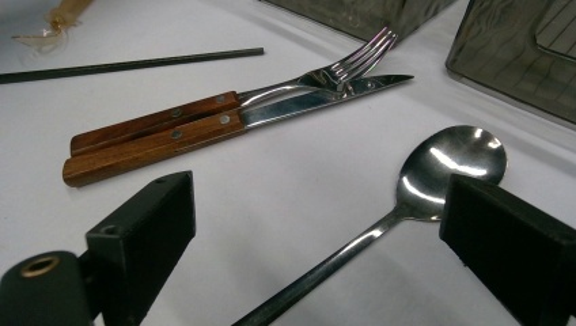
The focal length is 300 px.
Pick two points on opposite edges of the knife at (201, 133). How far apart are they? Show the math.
Real size: about 19.8 cm
Edge pixels: (63, 174), (405, 74)
Apparent size = sqrt((405 - 63)^2 + (174 - 74)^2) = 356 px
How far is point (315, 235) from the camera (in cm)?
12.9
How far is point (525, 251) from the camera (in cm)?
6.3
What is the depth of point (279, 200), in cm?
14.1
